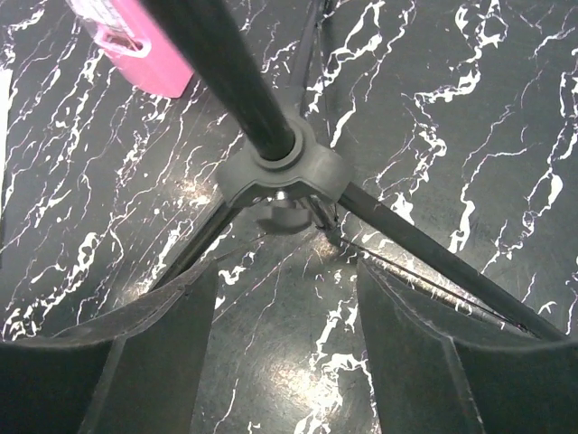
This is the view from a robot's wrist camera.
In a left-right flipped copy of this picture, which side would the metronome located at (135,36) be on relative to the hub located at (281,163), right or left?
=> right
If you push the metronome located at (135,36) sideways from its right side, as seen from the camera, does it move toward the gripper or away from the gripper?
=> away from the gripper
